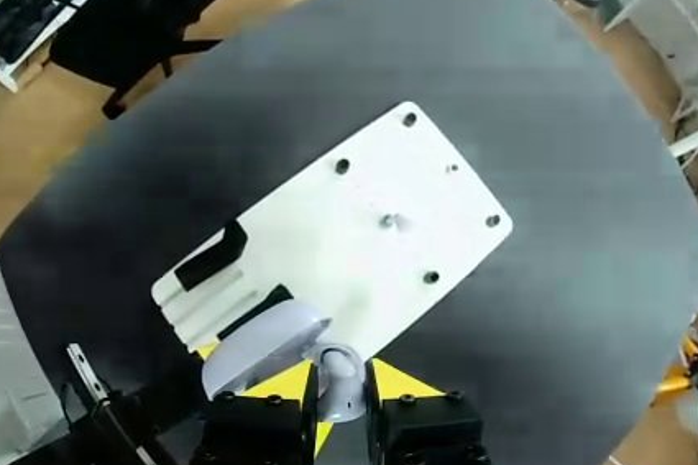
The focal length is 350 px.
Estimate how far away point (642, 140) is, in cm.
36.8
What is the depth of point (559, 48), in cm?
37.4
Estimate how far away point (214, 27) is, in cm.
116.9
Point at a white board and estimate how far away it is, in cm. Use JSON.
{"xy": [324, 242], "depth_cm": 28.6}
